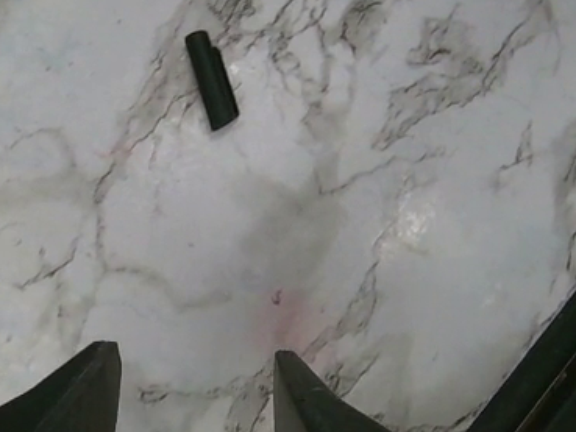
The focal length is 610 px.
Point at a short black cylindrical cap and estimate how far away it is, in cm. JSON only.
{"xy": [205, 56], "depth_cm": 26.0}
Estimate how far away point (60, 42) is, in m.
0.263
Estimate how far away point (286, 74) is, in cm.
27.1
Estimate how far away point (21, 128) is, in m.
0.263
